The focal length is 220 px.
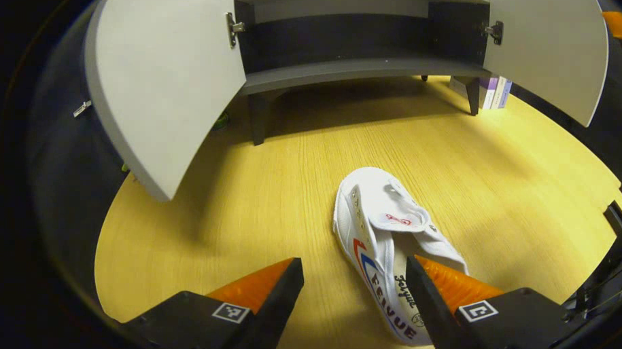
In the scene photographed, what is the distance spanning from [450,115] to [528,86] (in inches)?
7.77

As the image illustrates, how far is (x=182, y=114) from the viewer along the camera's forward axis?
14.4 cm

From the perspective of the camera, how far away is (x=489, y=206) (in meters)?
0.209

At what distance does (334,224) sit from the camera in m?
0.222

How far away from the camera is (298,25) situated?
0.455m

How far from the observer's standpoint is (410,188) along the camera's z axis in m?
0.258

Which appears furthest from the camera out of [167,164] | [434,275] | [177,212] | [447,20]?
[447,20]

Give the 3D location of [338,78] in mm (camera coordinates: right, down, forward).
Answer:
(36, -160, 289)

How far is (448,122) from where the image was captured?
0.357m

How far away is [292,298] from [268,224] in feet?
0.448

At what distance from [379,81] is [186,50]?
0.548 m

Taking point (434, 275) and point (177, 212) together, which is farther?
point (177, 212)

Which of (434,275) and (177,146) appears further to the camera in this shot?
(177,146)

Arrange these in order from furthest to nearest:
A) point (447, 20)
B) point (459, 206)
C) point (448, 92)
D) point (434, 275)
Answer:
point (448, 92) > point (447, 20) > point (459, 206) > point (434, 275)

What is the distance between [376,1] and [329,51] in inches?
10.25

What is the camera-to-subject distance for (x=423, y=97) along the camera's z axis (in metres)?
0.451

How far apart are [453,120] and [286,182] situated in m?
0.353

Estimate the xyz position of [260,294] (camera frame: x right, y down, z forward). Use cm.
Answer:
(-3.2, 7.5, 10.1)

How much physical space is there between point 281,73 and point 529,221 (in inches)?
17.75

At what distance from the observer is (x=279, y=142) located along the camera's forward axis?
379 mm

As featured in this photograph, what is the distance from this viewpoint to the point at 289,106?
48.6 cm

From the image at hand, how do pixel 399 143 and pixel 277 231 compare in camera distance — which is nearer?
pixel 277 231

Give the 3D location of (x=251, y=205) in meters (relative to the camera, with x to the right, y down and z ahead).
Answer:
(-0.081, 0.047, 0.280)
